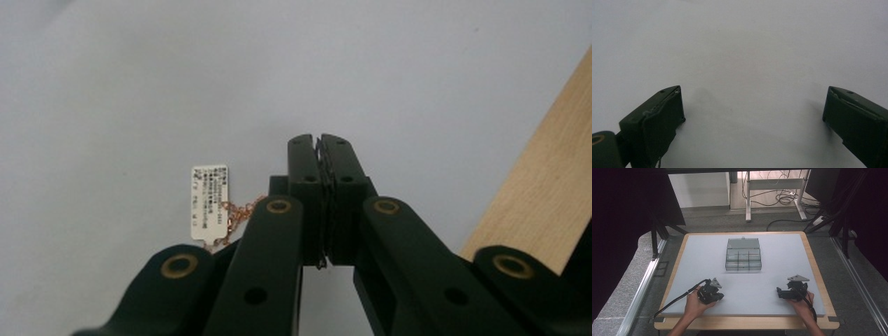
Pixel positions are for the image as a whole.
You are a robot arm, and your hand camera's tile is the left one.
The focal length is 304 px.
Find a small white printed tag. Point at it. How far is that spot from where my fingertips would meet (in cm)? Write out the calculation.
Where the fingertips would meet: pixel (308, 155), depth ≈ 10.8 cm
Small white printed tag: pixel (209, 197), depth ≈ 12.7 cm
Forward = object depth - fingertip depth = 12.7 - 10.8 = 1.9 cm
Right of the fingertips ≈ -4.1 cm
Down from the fingertips ≈ 1.7 cm
Straight-line distance = sqrt(forward^2 + right^2 + down^2) = sqrt(1.9^2 + (-4.1)^2 + 1.7^2) = 4.8 cm
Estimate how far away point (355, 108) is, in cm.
13.9
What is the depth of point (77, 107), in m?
0.131
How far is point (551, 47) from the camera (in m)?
0.150
